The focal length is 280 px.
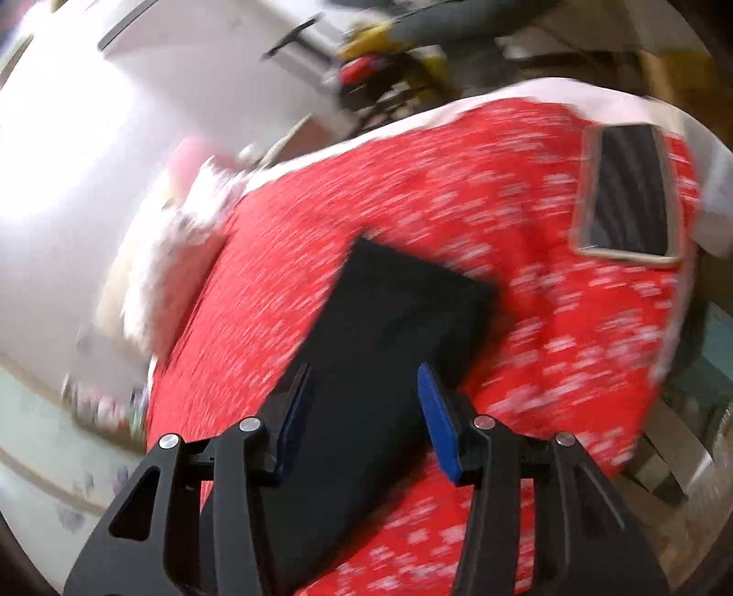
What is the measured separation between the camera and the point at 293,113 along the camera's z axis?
5.306ft

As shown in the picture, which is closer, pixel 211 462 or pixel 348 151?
pixel 211 462

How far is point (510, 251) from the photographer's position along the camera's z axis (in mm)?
161

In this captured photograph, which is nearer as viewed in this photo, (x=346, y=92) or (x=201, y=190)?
(x=346, y=92)

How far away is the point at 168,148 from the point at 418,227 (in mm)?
1952

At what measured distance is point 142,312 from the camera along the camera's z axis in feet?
3.168

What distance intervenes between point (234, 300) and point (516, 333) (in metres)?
0.608

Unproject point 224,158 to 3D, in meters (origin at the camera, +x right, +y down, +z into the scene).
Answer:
(-0.890, -0.873, 1.457)

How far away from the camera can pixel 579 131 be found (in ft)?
0.491

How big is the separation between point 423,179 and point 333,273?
0.152 metres

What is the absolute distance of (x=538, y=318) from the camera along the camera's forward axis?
0.449 ft

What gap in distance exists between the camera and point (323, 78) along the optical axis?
1.284 metres

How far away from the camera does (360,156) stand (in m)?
0.441

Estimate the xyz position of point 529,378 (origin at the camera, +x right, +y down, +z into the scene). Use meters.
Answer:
(0.085, 0.042, 0.126)

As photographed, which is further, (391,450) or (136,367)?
(136,367)

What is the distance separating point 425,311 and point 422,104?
165.0cm

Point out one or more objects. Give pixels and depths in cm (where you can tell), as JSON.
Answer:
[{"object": "bedspread", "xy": [458, 193], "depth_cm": 21.7}, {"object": "phone", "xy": [628, 193]}, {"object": "pants", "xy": [403, 312], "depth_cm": 19.0}]

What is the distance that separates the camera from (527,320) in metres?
0.141
